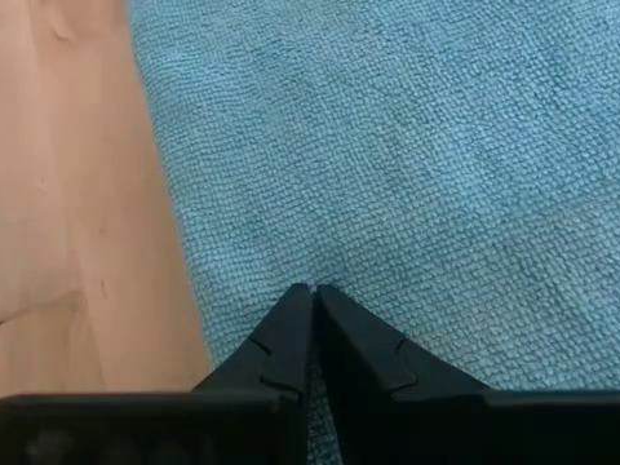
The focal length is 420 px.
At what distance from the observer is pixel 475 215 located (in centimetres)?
10.7

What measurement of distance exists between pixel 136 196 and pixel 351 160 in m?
0.062

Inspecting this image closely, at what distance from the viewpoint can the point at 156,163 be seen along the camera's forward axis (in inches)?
4.75

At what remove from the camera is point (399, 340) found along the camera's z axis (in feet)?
0.245

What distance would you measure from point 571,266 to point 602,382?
1.03 inches

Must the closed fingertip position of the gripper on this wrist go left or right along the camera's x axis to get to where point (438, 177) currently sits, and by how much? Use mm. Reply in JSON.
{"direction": "right", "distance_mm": 29}

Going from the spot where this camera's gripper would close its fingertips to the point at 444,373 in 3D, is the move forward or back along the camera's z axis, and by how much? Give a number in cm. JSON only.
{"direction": "back", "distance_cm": 4.6}

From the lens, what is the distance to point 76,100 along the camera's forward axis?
131mm

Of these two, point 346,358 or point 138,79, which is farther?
point 138,79

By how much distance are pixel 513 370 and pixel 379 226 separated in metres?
0.045

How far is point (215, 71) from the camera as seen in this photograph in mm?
126

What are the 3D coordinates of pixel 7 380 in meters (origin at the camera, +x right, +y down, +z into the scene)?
(-0.084, 0.041, 0.110)

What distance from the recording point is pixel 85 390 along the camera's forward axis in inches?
4.16

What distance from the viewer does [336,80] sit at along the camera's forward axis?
121 millimetres

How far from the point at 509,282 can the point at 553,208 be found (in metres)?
0.022

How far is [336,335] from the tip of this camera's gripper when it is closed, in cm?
2.5

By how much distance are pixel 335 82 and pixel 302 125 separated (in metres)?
0.016

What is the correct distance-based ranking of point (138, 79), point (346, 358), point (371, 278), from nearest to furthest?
point (346, 358), point (371, 278), point (138, 79)

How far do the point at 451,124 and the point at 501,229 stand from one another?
3.1 cm

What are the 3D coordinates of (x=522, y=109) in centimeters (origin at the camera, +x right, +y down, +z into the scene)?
(5.6, -3.3, 11.4)

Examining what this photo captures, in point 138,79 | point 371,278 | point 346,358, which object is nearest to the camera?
point 346,358

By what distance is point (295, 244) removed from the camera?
0.358 feet

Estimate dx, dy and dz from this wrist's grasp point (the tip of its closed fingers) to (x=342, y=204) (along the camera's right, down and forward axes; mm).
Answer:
(4, -26, 1)

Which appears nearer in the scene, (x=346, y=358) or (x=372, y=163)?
(x=346, y=358)

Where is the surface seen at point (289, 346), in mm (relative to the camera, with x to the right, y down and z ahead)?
(-3, 19, 71)

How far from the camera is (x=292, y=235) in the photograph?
11.0 cm

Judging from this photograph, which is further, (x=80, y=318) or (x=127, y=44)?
(x=127, y=44)
